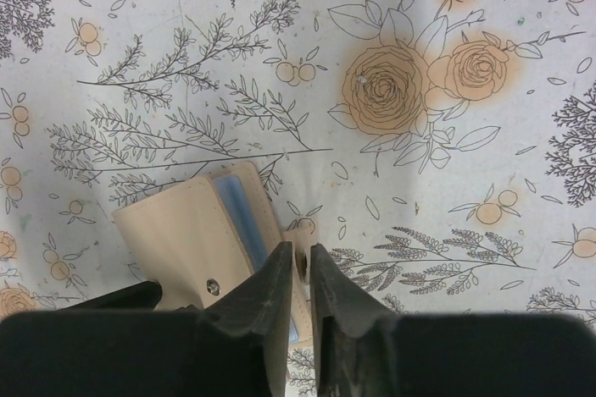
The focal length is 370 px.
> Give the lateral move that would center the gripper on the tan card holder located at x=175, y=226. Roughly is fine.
Left: 0.06 m
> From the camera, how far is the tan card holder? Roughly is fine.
0.18 m
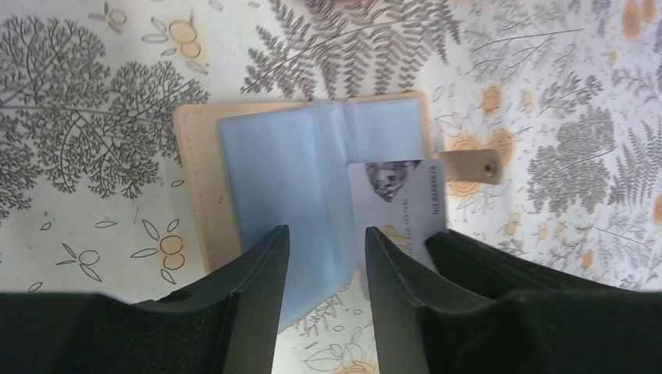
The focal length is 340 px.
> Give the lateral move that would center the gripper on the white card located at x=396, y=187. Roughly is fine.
Right: 0.03 m
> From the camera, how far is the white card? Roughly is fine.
0.17 m
